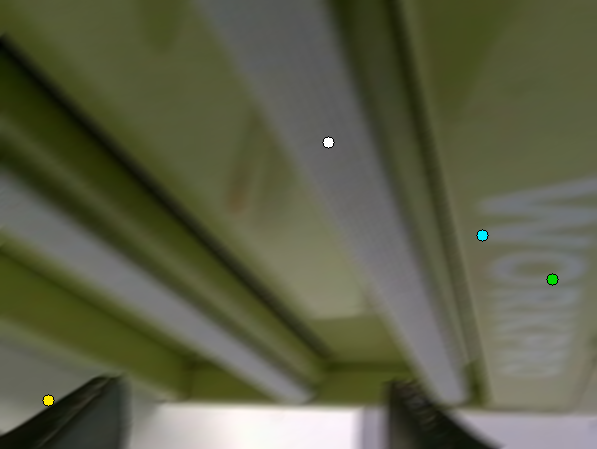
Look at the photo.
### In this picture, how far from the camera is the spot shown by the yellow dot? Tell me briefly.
Roughly 247 millimeters.

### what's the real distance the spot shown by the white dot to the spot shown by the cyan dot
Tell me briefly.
I get 39 millimeters.

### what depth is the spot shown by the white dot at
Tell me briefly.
Maybe 100 millimeters.

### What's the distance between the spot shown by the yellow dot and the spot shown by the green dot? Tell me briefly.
They're about 182 millimeters apart.

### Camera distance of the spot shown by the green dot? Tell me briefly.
Roughly 140 millimeters.

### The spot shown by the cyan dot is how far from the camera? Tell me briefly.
Close to 124 millimeters.

